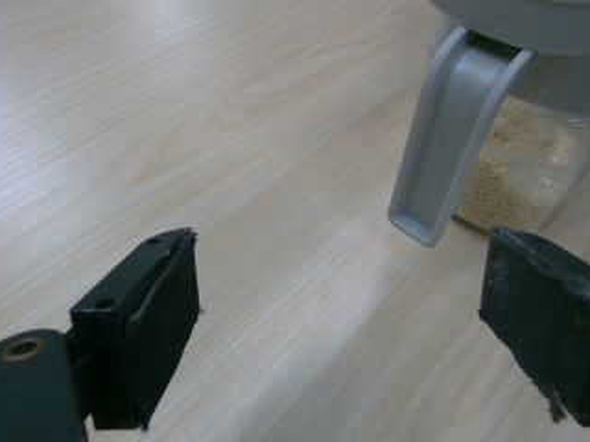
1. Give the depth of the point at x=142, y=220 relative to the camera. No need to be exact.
about 190 mm
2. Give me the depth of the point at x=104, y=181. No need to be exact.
about 207 mm
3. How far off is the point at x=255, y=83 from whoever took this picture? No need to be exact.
about 261 mm
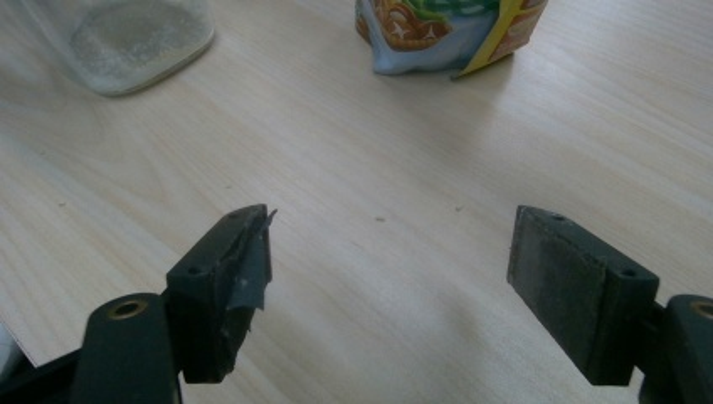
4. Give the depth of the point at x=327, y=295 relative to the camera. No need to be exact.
about 126 mm
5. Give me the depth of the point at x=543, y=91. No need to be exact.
about 174 mm
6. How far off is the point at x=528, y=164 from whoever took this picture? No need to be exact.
about 154 mm
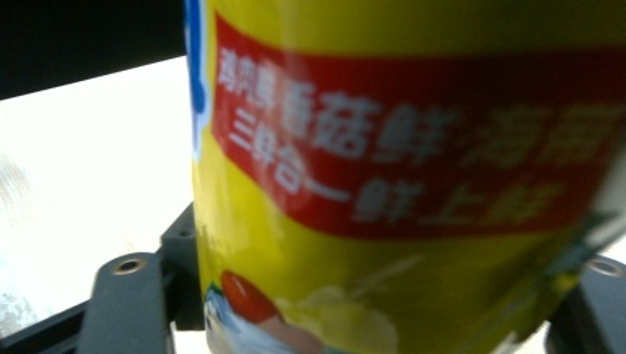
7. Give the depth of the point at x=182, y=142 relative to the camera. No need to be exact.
about 301 mm
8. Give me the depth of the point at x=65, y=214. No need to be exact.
about 223 mm
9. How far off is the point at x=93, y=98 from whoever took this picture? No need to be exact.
about 437 mm
